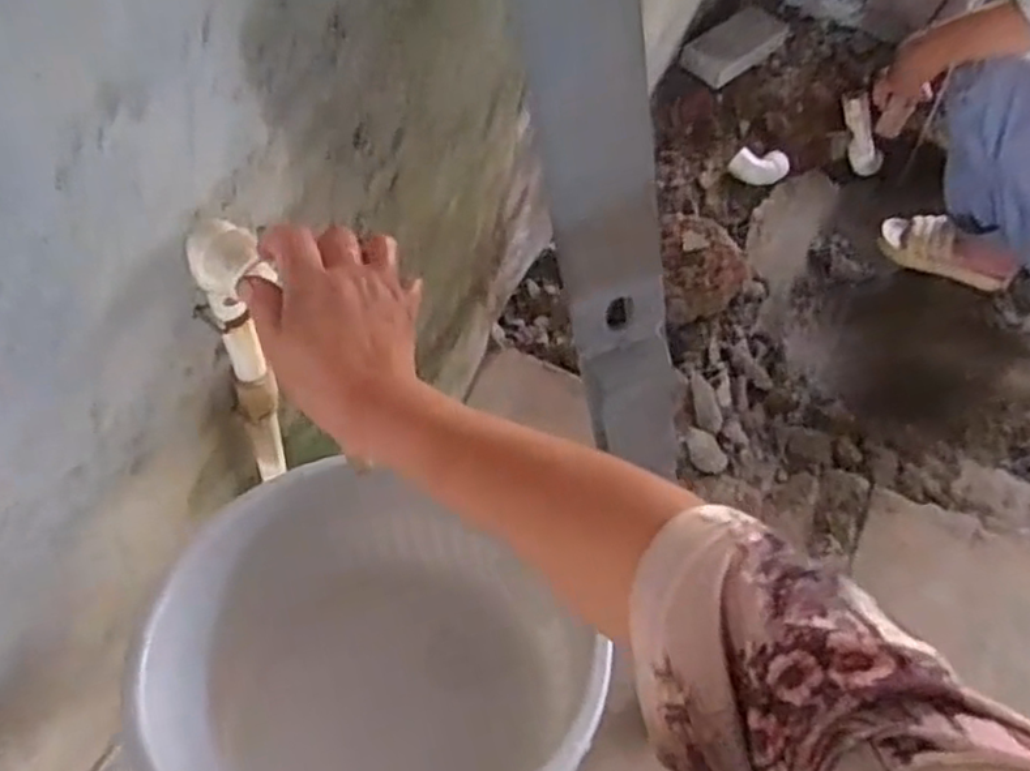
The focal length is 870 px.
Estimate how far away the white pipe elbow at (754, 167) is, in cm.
179.5
